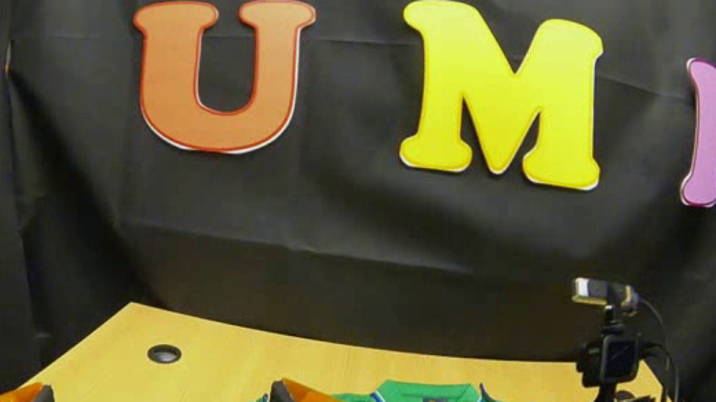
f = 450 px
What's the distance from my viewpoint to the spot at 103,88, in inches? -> 24.7 inches from the camera.
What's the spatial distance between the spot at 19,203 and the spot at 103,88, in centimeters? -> Around 28.1 centimeters.
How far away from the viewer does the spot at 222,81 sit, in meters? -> Close to 0.675 meters.
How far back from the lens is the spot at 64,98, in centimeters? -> 59.0 centimeters from the camera.
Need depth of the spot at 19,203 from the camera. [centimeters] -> It's roughly 59.6 centimeters from the lens.
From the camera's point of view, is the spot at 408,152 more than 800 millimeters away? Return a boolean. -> false
